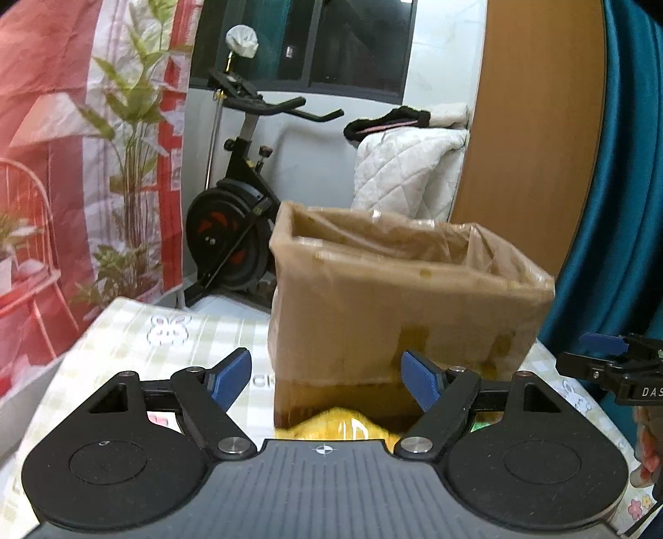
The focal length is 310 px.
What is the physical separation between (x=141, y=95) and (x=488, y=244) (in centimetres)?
96.1

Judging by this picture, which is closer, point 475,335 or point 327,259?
point 327,259

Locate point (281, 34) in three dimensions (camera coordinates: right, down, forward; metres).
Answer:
(-0.251, -1.352, 1.286)

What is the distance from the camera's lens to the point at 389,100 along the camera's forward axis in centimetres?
115.2

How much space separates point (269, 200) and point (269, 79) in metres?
0.79

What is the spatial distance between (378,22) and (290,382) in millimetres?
1573

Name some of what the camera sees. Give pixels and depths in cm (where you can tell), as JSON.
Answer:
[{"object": "checked tablecloth", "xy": [137, 344], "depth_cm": 41.1}, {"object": "teal curtain", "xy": [621, 187]}, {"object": "white quilted blanket", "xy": [406, 174], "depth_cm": 77.1}, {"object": "exercise bike", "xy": [236, 216], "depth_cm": 121.6}, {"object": "dark window", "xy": [356, 42]}]

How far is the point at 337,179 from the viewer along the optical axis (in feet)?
4.38

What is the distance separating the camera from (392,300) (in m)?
0.25

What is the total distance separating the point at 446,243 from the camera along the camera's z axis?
0.45 metres

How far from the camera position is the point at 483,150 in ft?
1.87

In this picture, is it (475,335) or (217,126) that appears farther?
(217,126)

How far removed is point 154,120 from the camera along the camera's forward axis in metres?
0.76

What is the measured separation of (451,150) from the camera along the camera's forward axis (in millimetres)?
785

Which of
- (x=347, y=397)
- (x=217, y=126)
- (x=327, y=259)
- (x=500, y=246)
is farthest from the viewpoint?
(x=217, y=126)

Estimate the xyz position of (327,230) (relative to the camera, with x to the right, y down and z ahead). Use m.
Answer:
(0.001, -0.069, 0.418)

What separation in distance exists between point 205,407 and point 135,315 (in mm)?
507

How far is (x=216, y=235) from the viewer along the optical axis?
1.30 m
